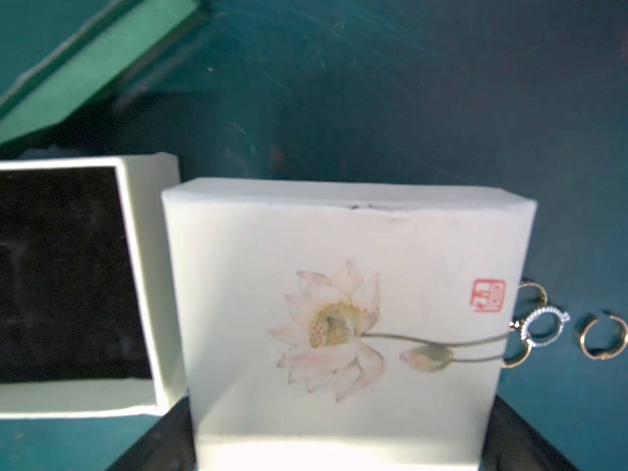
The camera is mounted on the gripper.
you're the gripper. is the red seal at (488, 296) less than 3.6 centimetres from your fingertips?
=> no
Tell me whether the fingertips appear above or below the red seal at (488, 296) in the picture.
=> below
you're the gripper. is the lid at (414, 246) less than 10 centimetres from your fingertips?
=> yes
